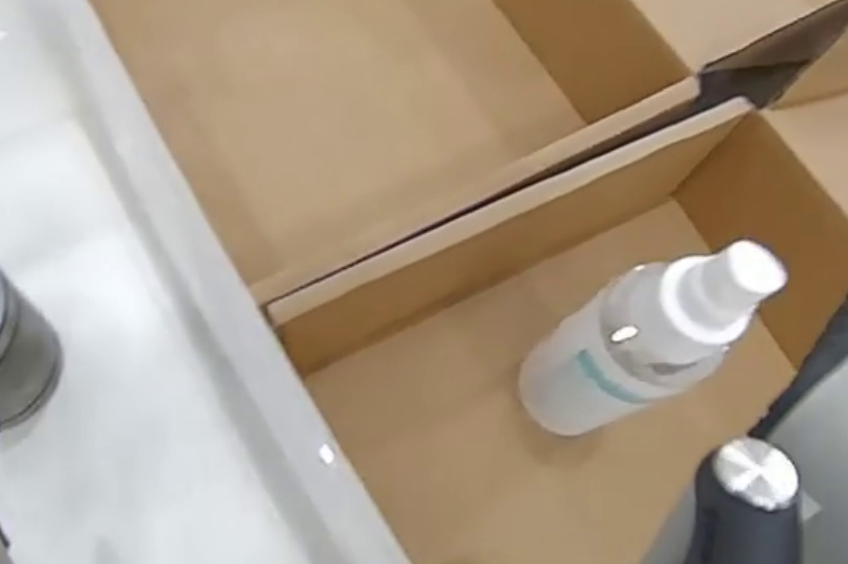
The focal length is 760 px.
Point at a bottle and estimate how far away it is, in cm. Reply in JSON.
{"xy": [658, 330], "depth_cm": 21.0}
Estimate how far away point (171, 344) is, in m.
0.303
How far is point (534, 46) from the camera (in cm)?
37.1
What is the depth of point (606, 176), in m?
0.280
